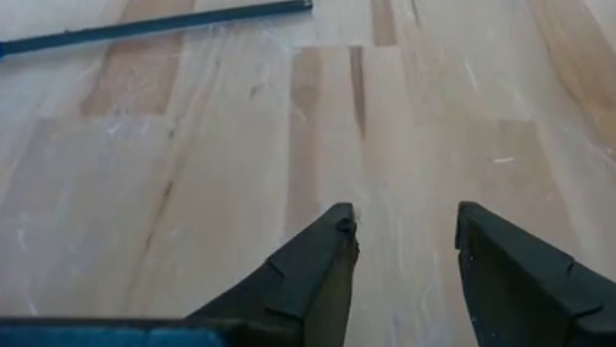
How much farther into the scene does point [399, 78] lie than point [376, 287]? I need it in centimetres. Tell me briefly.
Behind point [376, 287], at a greater camera distance, sits point [399, 78], by 4.7 centimetres.

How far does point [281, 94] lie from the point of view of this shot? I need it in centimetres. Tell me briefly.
Looking through the camera, point [281, 94] is about 17.0 centimetres away.

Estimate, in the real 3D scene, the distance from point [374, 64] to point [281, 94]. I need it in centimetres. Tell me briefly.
The Euclidean distance from point [374, 64] to point [281, 94] measures 3.8 centimetres.

